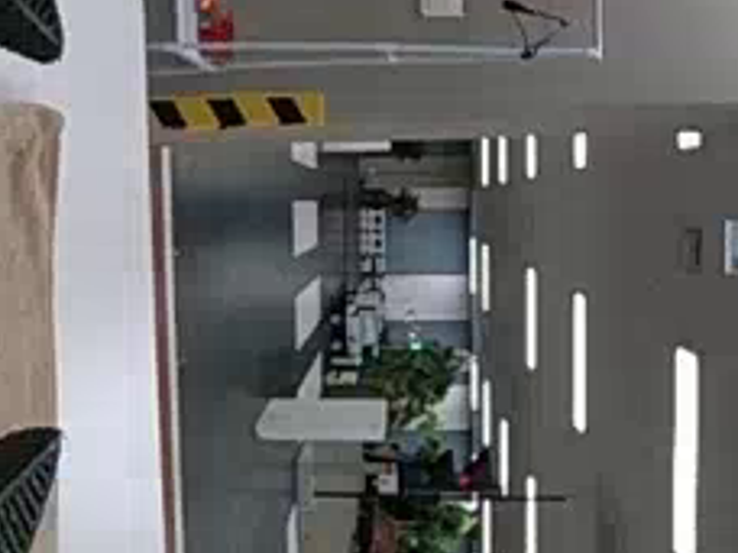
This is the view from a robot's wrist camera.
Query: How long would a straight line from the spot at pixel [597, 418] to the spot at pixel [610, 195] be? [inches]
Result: 74.7 inches
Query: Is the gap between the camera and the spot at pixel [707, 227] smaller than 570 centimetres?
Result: yes
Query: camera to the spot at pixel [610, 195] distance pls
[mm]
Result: 5597 millimetres
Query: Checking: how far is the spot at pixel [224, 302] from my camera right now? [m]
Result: 4.216 metres
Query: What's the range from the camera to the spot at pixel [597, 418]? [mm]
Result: 6044 millimetres
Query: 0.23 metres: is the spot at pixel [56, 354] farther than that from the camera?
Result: yes
